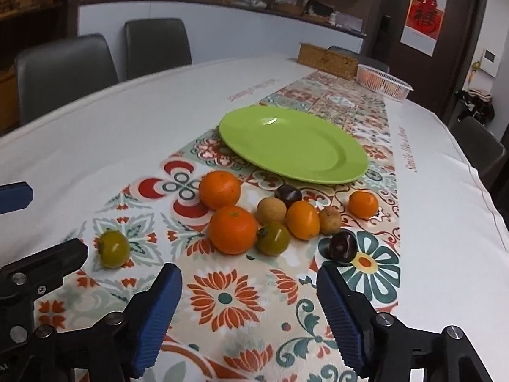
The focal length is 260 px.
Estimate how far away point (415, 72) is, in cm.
186.6
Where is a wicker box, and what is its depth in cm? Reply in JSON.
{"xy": [324, 59], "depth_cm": 97.9}
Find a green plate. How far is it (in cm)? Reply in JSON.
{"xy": [291, 143], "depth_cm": 37.9}
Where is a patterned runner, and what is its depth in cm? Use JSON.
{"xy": [249, 375], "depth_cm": 14.0}
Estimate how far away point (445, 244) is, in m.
0.269
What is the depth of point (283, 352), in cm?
15.5
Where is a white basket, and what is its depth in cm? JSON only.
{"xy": [380, 82], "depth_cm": 87.1}
